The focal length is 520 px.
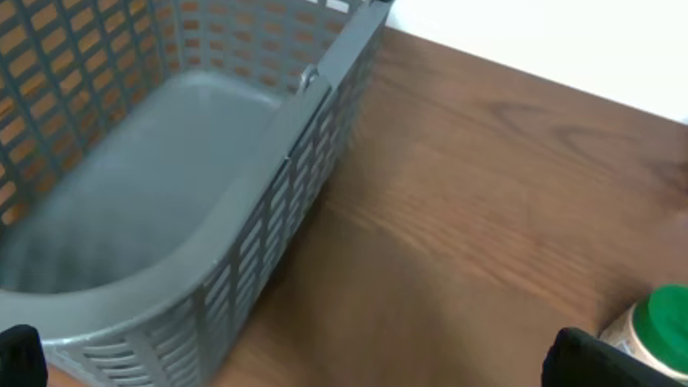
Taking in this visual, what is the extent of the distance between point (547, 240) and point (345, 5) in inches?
12.43

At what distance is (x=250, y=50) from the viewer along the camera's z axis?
1.875ft

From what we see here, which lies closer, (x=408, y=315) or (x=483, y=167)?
(x=408, y=315)

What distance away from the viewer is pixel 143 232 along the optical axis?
1.566 ft

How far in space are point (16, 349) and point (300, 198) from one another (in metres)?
0.313

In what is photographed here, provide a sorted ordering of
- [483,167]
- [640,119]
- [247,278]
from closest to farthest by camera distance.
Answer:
[247,278], [483,167], [640,119]

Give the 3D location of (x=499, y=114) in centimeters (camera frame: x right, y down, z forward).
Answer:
(19.4, -10.0, 67.5)

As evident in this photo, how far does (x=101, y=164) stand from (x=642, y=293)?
55.2 cm

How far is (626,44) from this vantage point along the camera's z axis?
66.2 centimetres

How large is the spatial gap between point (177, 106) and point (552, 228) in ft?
1.419

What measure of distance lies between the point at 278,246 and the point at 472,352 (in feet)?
0.669

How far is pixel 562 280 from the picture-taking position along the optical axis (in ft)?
1.758

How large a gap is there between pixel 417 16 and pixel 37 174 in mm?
539

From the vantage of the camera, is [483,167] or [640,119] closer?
[483,167]

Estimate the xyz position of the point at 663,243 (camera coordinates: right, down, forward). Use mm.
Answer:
(330, 51, 577)

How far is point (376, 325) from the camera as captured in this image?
0.482m

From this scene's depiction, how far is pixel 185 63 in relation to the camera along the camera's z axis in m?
0.597

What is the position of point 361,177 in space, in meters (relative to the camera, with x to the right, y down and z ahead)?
(0.018, -0.018, 0.588)

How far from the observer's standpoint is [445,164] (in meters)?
0.614

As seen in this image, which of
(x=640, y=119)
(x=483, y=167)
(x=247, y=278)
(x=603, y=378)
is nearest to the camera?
(x=603, y=378)

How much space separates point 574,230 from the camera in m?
0.575

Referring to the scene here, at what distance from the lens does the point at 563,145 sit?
0.654 metres

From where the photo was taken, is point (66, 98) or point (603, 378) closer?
point (603, 378)
